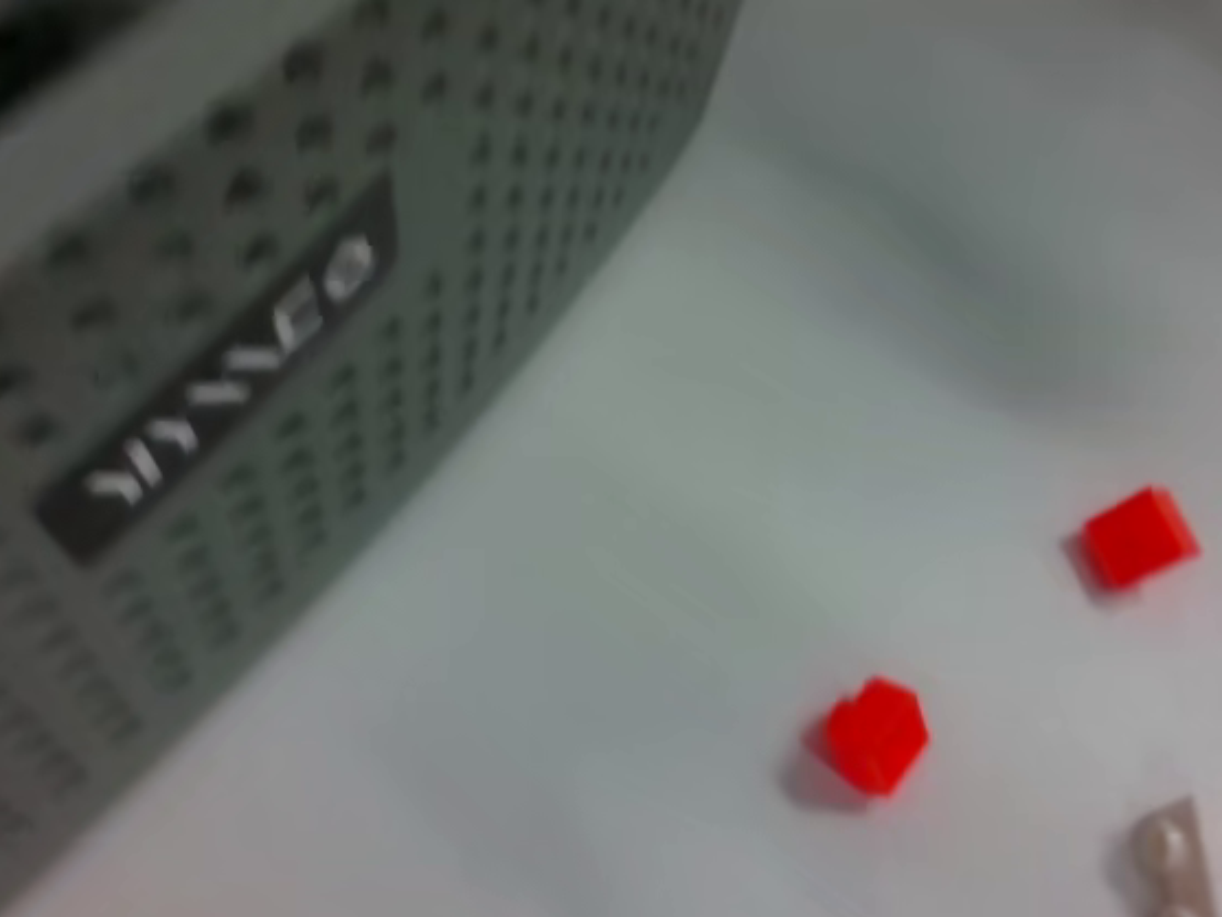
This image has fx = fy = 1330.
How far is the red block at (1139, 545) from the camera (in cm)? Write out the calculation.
Actual size ~ 1.5 cm
Edges: (1119, 504), (1153, 573)
Size in the image = sqrt((1153 - 1119)**2 + (573 - 504)**2) = 77 px
Depth = focal length * actual size / size in the image = 1330 * 1.5 / 77 = 25.9 cm
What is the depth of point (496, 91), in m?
0.174
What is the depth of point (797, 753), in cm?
25.4
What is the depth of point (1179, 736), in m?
0.266
